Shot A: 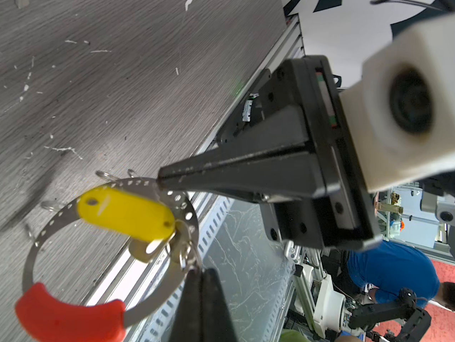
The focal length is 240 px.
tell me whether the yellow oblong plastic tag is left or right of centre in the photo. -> Left.
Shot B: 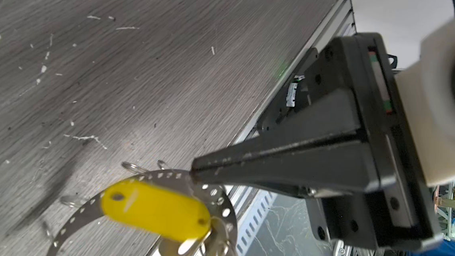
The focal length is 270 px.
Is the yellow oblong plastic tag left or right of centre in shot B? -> Left.
